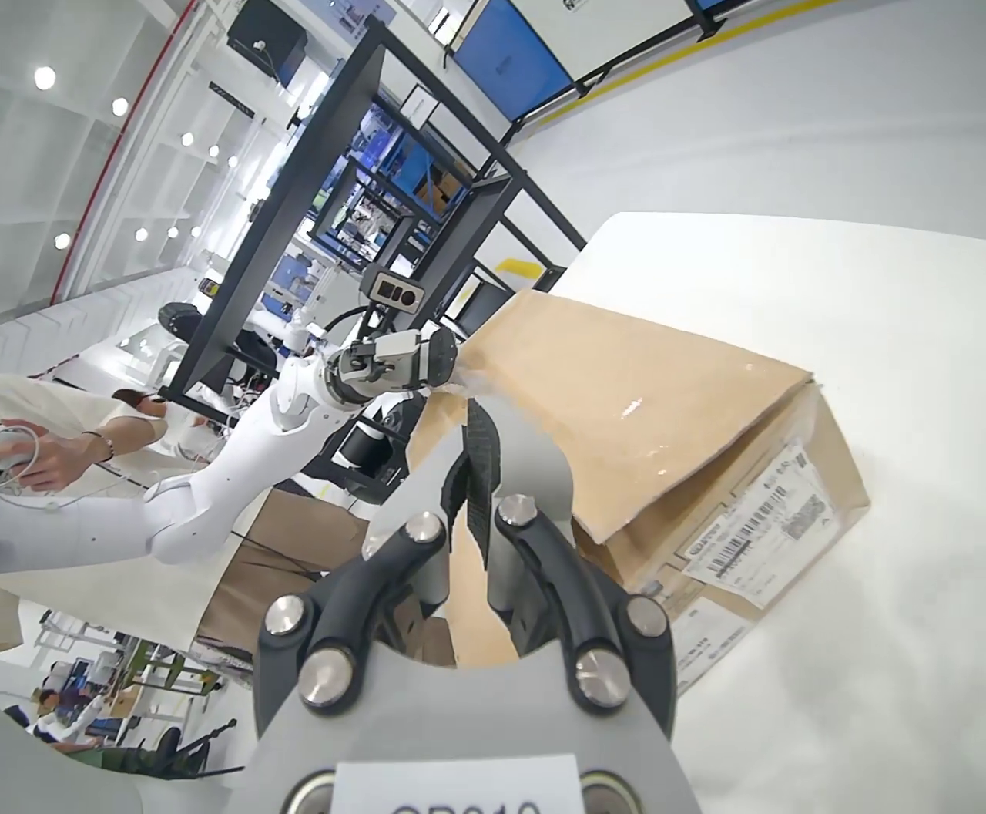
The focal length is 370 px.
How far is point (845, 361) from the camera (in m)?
0.280
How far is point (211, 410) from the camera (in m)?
0.777
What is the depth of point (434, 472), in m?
0.103
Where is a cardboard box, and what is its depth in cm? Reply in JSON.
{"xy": [713, 470], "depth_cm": 17.0}
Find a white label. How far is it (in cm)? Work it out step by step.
Location: (782, 521)
Edges: (719, 587), (821, 482)
Size in pixels = √((821 - 719)² + (587 - 482)²) = 146 px
True size ≈ 8.0 cm
Depth = focal length × true size / size in pixels = 370 × 8.0 / 146 = 20.3 cm
